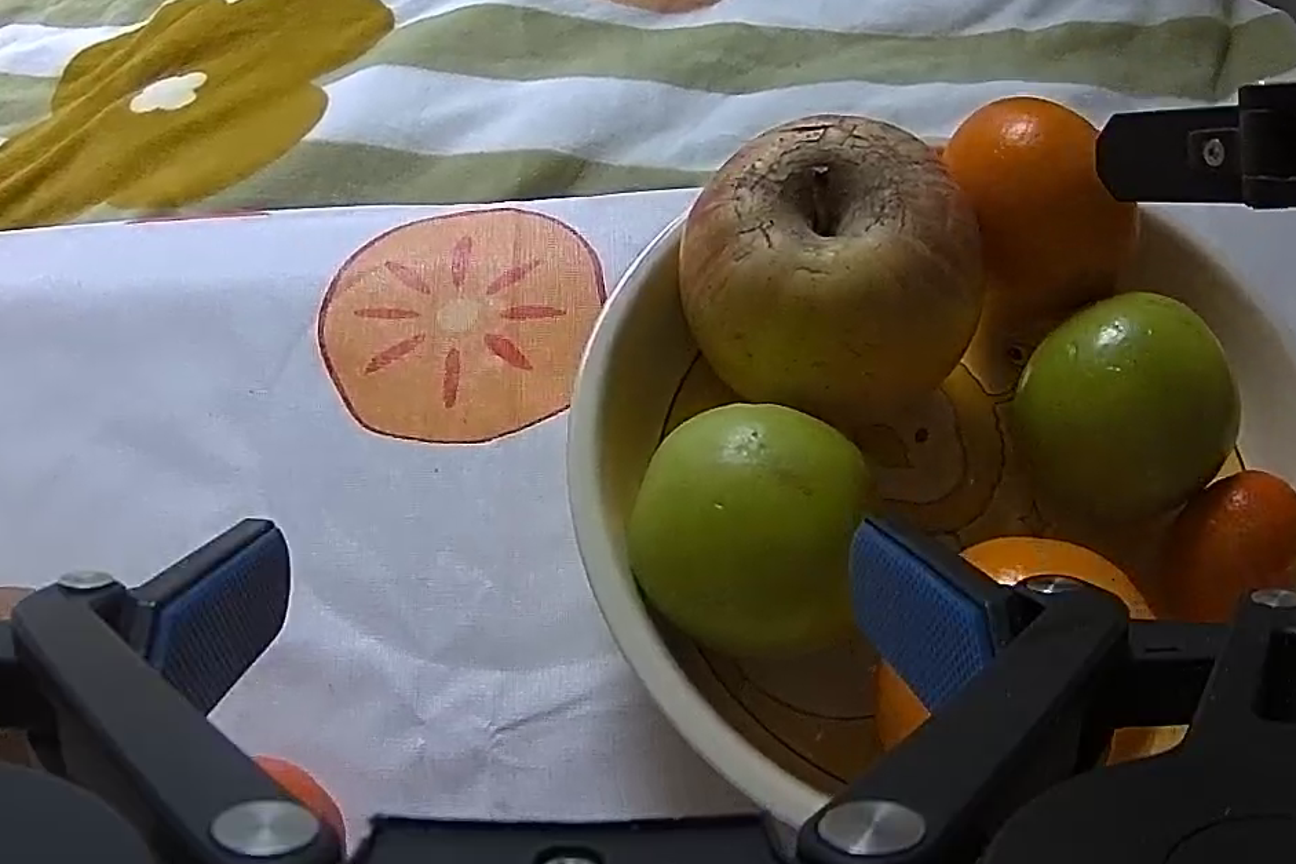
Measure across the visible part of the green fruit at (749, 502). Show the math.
True span ≈ 4.9 cm
Edge pixels: (730, 653), (762, 405)
Span in pixels = √((762 − 730)² + (653 − 405)²) = 250 px
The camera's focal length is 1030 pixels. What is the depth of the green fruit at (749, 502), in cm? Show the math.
Depth = focal length × true span ÷ span in pixels = 1030 × 4.9 ÷ 250 = 20.2 cm
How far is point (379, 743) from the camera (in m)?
0.211
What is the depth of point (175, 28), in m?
0.687
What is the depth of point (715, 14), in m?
0.678
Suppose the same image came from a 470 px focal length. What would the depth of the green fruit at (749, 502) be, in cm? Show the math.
Depth = focal length × true span ÷ span in pixels = 470 × 4.9 ÷ 250 = 9.2 cm
